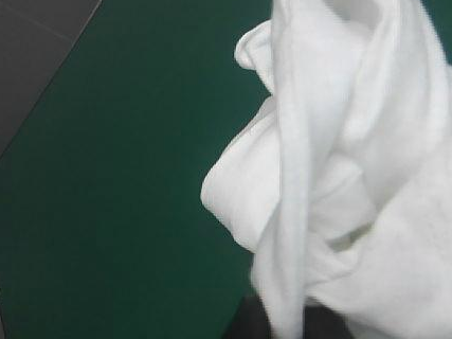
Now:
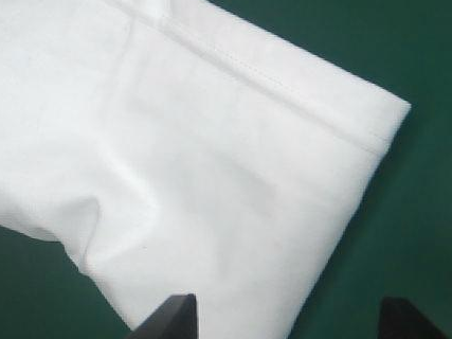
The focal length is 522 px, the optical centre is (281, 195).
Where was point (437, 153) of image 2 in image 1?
out of view
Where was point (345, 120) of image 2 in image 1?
out of view
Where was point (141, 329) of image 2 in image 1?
on the gripper
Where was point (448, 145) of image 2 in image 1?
out of view
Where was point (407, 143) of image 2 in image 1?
out of view
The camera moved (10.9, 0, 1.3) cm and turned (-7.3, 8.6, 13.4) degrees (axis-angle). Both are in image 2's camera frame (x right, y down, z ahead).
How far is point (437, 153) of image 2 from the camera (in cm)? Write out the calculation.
In image 1: out of view, so can't triangulate
Depth by eye ≈ 19.3 cm
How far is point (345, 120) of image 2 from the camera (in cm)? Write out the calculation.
In image 1: out of view, so can't triangulate
Depth by eye ≈ 19.7 cm
